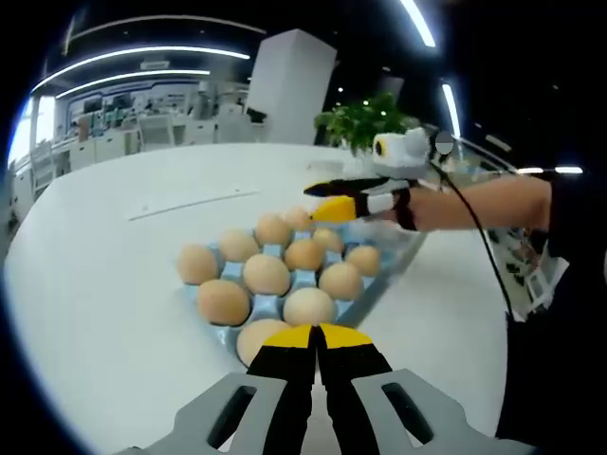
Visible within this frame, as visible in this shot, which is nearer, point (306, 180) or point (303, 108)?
point (306, 180)

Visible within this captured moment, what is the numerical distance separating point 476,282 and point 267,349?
42.6cm

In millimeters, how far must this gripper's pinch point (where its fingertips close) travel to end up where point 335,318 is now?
39

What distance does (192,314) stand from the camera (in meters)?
0.154

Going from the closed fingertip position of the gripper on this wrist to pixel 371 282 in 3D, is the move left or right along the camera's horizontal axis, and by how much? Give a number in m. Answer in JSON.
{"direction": "right", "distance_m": 0.064}

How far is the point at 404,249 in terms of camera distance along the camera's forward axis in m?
0.347

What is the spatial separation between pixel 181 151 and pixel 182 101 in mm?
5185

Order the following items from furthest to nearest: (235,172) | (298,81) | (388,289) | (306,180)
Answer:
(298,81) → (306,180) → (235,172) → (388,289)

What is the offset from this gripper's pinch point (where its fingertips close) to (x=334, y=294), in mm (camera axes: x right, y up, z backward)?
(22, -4, -44)

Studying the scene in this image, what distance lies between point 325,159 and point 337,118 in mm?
256

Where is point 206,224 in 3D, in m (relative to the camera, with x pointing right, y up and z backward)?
(-0.162, 0.011, -0.279)

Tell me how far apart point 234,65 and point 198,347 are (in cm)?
552.3

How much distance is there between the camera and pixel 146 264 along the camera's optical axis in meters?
0.179

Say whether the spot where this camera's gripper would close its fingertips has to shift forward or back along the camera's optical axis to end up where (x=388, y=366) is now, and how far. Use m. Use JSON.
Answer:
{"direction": "back", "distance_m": 0.058}

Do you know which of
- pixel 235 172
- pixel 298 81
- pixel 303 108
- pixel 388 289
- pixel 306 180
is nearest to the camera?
pixel 388 289

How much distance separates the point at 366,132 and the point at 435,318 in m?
0.589

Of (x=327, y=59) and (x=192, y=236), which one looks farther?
(x=327, y=59)

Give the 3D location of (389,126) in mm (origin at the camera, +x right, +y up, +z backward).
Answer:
(261, 353, -580)

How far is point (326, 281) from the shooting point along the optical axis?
0.175 metres

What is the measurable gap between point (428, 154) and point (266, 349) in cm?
29.3

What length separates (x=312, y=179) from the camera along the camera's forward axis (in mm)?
580

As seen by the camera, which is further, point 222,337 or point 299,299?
point 299,299

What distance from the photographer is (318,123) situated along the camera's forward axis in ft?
2.349

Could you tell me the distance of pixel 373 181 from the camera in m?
0.280

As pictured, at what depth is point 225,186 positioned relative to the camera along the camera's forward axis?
410 millimetres

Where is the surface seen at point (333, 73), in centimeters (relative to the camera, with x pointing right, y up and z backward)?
(37.7, 278.8, -274.9)

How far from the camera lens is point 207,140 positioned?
1863mm
